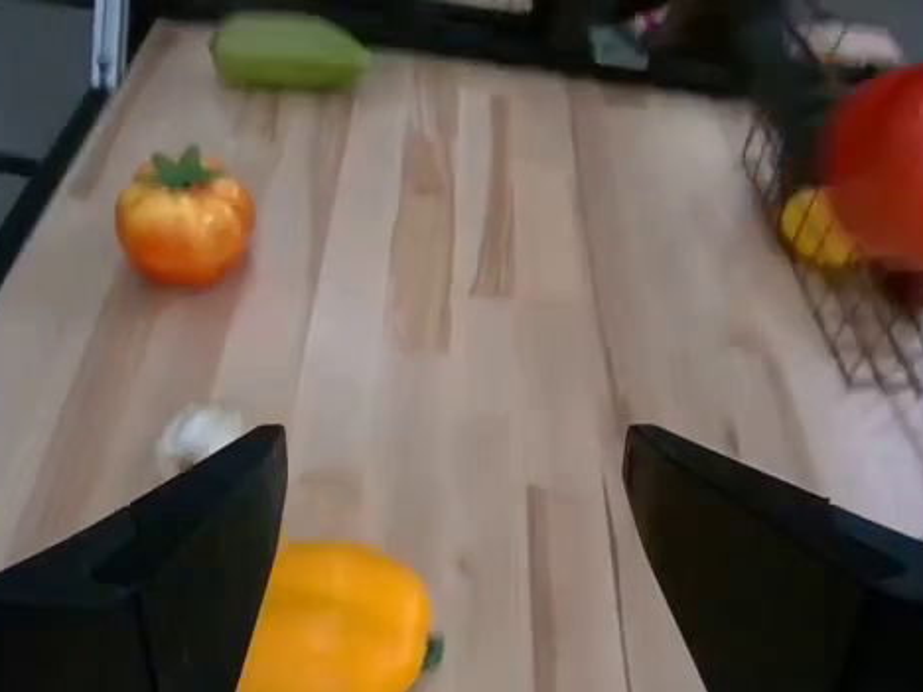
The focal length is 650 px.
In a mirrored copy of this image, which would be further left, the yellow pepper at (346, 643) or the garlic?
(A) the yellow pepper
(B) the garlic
(A)

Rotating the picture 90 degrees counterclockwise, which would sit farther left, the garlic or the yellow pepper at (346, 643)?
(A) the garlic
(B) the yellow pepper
(A)

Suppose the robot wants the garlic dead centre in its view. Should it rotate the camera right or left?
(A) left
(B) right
(A)

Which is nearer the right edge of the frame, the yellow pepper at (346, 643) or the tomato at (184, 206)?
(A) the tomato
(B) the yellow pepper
(B)

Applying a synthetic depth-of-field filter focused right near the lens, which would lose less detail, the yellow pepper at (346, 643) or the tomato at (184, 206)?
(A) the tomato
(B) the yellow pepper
(B)

